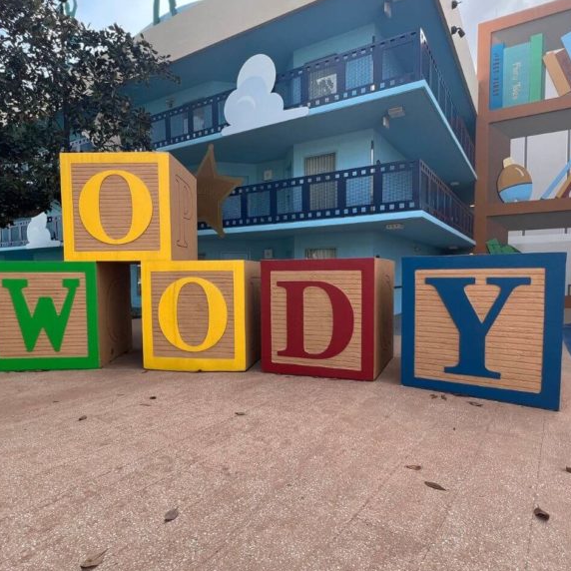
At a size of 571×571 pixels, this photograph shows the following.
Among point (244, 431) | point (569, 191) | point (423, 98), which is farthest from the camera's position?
point (569, 191)

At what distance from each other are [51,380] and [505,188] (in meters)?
17.6

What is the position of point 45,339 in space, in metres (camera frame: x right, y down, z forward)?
(-3.80, 0.87, 6.04)

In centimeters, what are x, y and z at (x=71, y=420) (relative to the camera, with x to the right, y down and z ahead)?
(-214, 136, 378)

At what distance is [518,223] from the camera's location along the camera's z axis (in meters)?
16.9

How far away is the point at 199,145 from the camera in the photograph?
13.4m

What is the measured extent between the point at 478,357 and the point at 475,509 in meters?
2.51

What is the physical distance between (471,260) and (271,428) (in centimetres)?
295

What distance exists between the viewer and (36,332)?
6015mm

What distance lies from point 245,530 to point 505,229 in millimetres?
18283

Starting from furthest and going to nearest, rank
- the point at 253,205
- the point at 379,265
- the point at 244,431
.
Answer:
the point at 253,205, the point at 379,265, the point at 244,431

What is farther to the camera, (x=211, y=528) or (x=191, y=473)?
(x=191, y=473)

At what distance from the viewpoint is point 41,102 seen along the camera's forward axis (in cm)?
1120

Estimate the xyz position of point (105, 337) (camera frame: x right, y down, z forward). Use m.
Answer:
(-3.03, 0.89, 6.41)

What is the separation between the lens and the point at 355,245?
12331 millimetres

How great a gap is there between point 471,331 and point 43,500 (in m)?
4.32

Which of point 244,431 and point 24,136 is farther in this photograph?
point 24,136

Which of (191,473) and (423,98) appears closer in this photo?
(191,473)

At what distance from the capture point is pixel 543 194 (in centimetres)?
1591

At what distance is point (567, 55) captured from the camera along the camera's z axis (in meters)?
15.3

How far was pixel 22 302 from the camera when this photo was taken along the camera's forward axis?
5.94 metres

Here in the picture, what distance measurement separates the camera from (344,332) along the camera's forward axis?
5204mm

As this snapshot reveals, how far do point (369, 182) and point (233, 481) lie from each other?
9.20 metres
